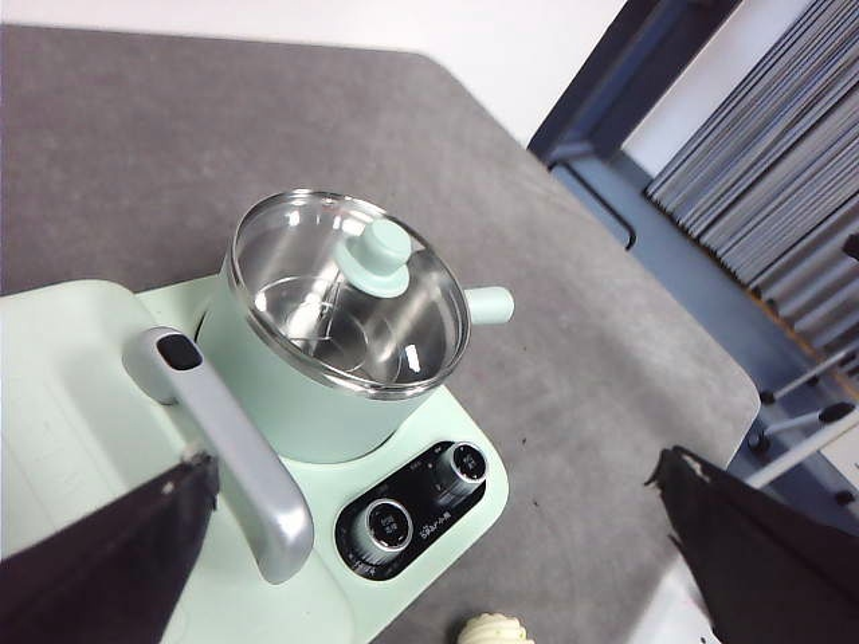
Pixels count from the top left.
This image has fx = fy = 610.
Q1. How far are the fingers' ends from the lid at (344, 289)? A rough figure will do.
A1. 27 centimetres

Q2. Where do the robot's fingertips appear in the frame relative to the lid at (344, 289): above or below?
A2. below

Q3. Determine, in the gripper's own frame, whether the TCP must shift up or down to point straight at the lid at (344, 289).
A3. down

